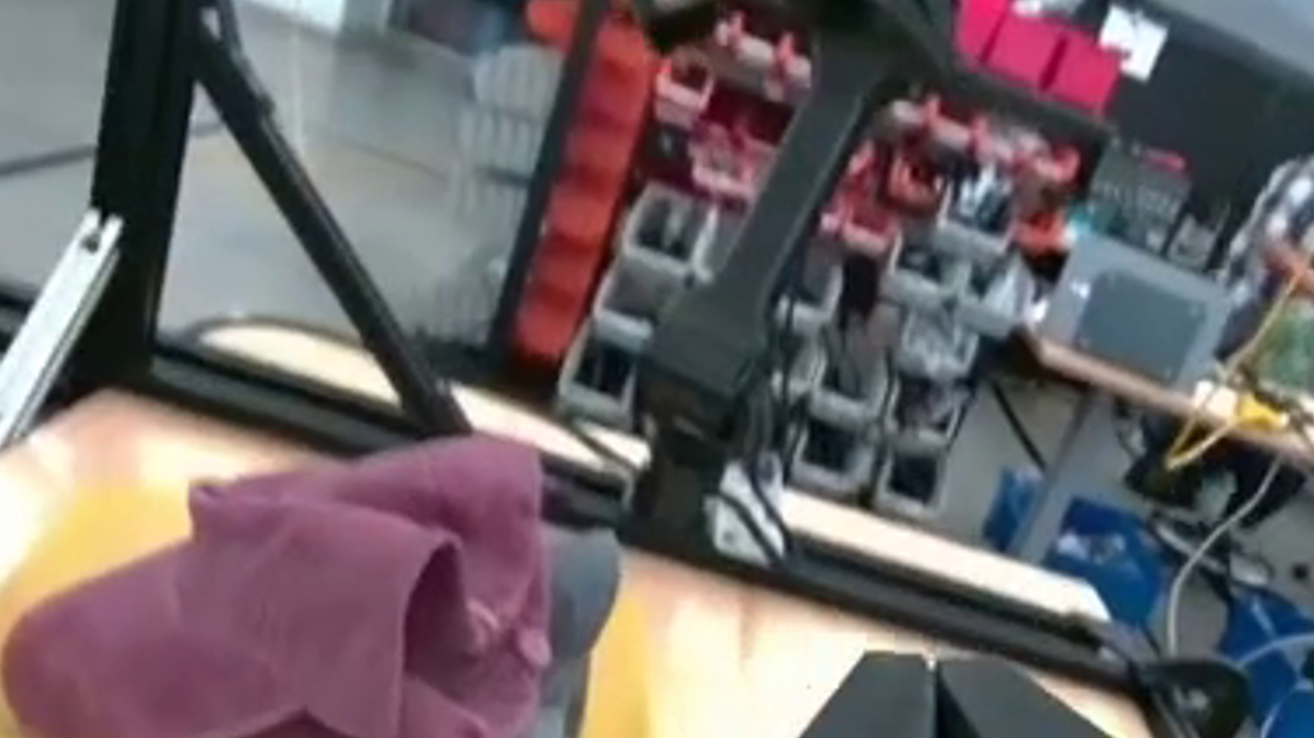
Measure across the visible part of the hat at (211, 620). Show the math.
Actual size ≈ 18.6 cm
Endpoints: (22, 620), (546, 620)
Apparent size = 546 - 22 = 524 px
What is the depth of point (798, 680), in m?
0.65
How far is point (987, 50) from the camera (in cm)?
193.7
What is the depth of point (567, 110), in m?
2.17
